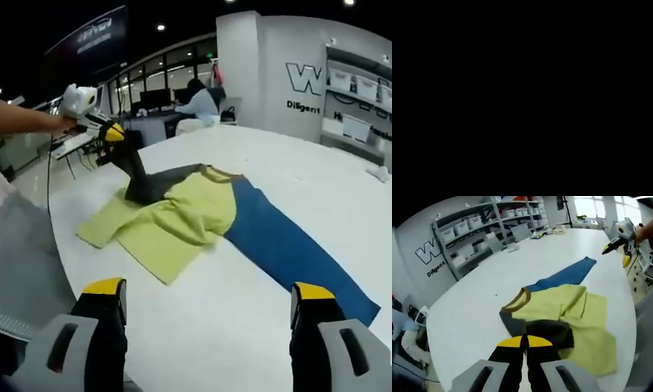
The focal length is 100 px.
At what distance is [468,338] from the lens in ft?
1.047

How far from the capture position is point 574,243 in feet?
2.479

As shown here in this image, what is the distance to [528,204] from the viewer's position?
8.297 ft

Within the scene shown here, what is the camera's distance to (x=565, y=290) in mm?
354

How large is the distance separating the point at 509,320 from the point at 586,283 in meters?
0.337

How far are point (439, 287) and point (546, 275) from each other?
8.032 feet

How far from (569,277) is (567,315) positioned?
8.11 inches

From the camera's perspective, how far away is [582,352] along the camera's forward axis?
0.624 feet

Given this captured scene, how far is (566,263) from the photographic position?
0.524 m

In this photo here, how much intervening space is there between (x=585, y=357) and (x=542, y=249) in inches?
31.66

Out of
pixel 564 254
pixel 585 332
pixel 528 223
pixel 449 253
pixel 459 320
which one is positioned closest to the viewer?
pixel 585 332

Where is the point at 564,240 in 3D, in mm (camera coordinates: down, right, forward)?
(-540, 434, 874)

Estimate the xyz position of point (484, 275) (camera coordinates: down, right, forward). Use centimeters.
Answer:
(-13.1, -27.7, 70.1)

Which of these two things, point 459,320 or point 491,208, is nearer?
point 459,320

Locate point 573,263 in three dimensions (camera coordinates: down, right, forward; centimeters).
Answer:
(-17.1, 28.6, 50.6)

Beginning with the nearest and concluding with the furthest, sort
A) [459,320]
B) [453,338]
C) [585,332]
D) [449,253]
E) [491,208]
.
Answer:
[585,332] → [453,338] → [459,320] → [449,253] → [491,208]

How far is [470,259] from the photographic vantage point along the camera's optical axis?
5.909 ft

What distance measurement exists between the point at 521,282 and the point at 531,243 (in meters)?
0.779

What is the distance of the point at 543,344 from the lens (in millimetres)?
90

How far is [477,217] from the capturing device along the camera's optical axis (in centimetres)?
158.2

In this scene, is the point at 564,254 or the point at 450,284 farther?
the point at 450,284

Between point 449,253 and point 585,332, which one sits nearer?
point 585,332

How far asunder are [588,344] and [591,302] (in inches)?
5.92
